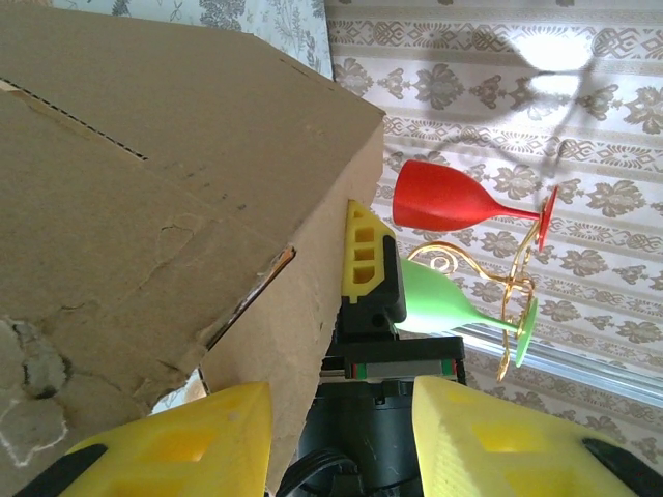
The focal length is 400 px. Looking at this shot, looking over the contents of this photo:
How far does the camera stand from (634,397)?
82.0 cm

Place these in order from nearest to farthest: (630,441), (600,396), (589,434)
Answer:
(589,434) → (630,441) → (600,396)

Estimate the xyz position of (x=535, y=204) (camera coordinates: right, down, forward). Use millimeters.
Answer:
(320, -72, 642)

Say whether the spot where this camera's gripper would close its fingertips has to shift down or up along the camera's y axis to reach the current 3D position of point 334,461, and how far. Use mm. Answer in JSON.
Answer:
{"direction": "down", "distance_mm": 47}

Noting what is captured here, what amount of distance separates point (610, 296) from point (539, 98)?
40.1 centimetres

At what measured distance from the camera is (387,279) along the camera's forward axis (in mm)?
178

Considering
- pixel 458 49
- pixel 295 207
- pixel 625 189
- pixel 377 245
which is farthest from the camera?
pixel 625 189

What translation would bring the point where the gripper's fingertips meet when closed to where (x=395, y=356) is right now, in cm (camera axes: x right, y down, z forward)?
(2.2, 0.8, 6.5)

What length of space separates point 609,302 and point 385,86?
1.811 feet

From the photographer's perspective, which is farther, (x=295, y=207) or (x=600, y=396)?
(x=600, y=396)

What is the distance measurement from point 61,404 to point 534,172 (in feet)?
2.16

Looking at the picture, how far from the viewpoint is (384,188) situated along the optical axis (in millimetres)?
757

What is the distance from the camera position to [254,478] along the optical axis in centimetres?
7.7

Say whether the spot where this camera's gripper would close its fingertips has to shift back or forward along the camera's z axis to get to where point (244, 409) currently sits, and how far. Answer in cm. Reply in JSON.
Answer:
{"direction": "back", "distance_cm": 1.9}

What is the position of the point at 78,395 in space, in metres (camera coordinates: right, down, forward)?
(-0.042, 0.024, 0.065)

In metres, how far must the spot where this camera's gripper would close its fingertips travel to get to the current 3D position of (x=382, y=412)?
0.08

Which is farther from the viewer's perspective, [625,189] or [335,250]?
[625,189]

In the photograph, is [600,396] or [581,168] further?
[600,396]

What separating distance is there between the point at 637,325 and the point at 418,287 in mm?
551

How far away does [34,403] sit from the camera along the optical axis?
0.214ft

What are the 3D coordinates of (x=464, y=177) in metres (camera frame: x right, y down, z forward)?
(0.148, -0.082, 0.461)

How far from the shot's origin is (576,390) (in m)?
0.84

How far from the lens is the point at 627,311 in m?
0.72

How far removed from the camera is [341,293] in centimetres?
17.7

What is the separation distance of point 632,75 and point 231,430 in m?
0.59

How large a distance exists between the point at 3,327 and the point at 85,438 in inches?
0.90

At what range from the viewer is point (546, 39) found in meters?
0.48
